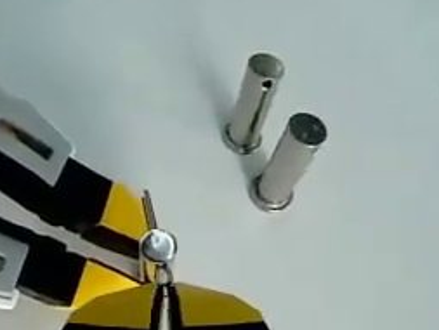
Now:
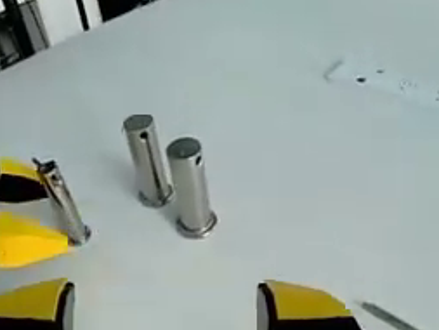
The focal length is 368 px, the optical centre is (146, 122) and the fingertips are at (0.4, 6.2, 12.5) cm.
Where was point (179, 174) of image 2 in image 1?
[288, 148]
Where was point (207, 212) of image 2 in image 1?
[289, 190]
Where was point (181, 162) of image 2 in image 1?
[298, 143]
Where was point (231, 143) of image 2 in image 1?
[337, 115]
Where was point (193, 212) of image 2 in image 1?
[277, 184]
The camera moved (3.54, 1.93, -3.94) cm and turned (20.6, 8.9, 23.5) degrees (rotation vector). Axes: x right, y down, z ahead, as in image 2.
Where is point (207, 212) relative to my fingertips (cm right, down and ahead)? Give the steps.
Match in image 1: (289, 190)
Lens distortion: too large to triangulate
Estimated depth ≈ 21.9 cm
Right of the camera ≈ 3.7 cm
Down from the camera ≈ 5.5 cm
From the fingertips = (right, down, depth) - fingertips = (3.7, 5.5, 21.9) - (0.4, 6.2, 12.5) = (3.3, -0.7, 9.4) cm
Would the fingertips close on that exact spot? no
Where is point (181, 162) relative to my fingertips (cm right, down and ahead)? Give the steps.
Match in image 1: (298, 143)
Lens distortion: too large to triangulate
Estimated depth ≈ 19.5 cm
Right of the camera = (x - centre x) * depth / focal length = (181 - 146) * 19.5 / 368 = 1.9 cm
Down from the camera = (y - centre y) * depth / focal length = (162 - 122) * 19.5 / 368 = 2.1 cm
From the fingertips = (right, down, depth) - fingertips = (1.9, 2.1, 19.5) - (0.4, 6.2, 12.5) = (1.5, -4.1, 7.0) cm
Would the fingertips close on that exact spot? no
